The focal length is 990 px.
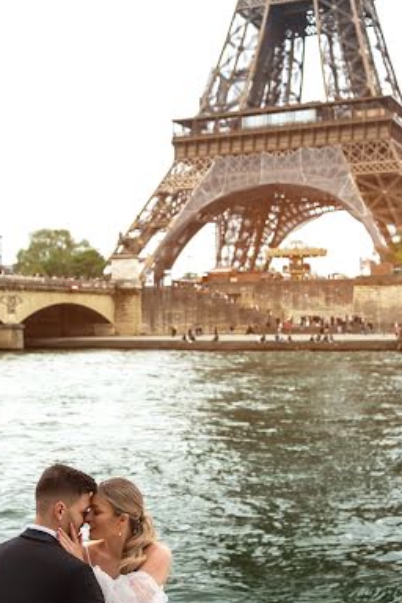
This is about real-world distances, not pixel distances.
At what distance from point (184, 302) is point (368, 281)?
1396 cm

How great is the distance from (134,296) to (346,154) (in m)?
20.1

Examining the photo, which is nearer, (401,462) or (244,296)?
(401,462)

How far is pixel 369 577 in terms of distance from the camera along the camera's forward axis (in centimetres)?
993

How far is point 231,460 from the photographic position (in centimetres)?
1724

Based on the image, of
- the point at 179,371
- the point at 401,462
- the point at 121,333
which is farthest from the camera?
the point at 121,333

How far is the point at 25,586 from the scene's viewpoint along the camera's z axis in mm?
4590

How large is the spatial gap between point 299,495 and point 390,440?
5.91 m

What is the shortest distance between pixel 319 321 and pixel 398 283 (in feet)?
21.7

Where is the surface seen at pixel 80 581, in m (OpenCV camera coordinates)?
(-0.56, 1.31, 4.56)

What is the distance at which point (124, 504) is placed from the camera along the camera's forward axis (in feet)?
15.3

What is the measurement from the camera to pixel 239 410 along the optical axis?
993 inches

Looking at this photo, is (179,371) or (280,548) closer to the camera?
(280,548)

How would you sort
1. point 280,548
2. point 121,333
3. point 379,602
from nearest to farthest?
point 379,602 < point 280,548 < point 121,333

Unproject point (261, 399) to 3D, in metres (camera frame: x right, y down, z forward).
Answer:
(1.71, 2.78, 28.05)

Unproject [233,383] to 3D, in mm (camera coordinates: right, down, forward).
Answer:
(1094, 2806, 33649)

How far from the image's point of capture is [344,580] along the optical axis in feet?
32.3

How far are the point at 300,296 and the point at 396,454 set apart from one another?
6129cm

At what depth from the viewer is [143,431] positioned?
21.8m

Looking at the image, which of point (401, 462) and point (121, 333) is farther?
point (121, 333)

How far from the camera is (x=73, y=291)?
226 ft

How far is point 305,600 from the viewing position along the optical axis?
9.18 metres

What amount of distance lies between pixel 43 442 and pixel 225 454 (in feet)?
14.1
